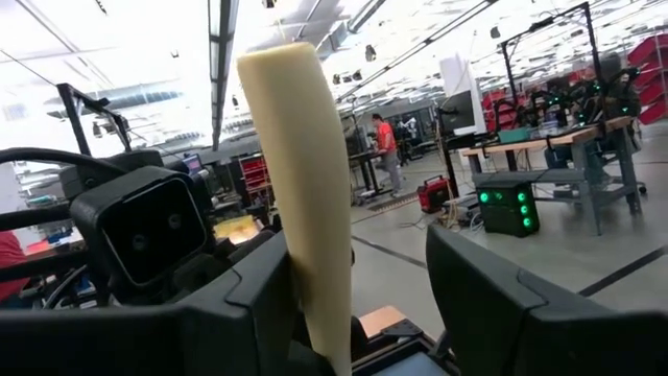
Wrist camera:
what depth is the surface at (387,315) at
It's 754mm away.
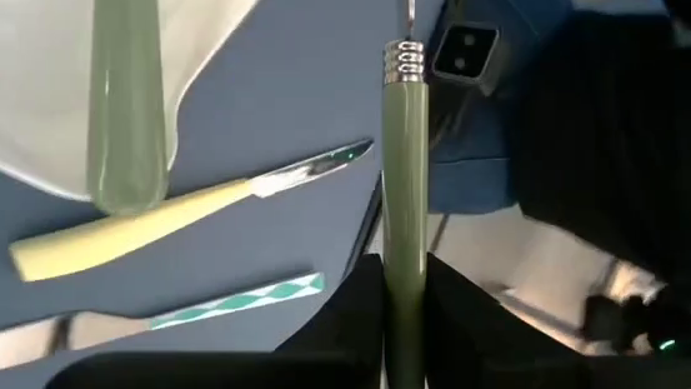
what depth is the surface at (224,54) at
It's 212mm away.
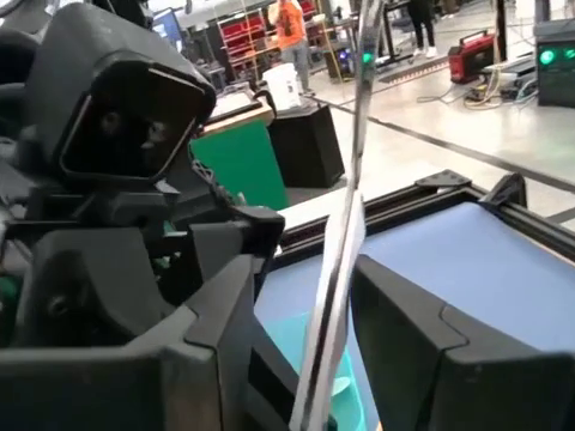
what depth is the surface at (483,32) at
It's 4007mm away.
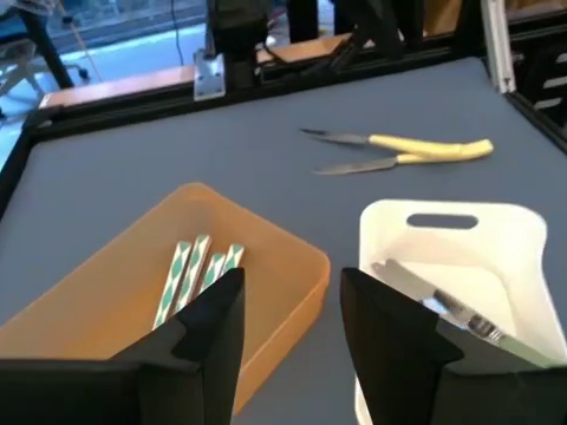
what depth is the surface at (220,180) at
It's 501mm away.
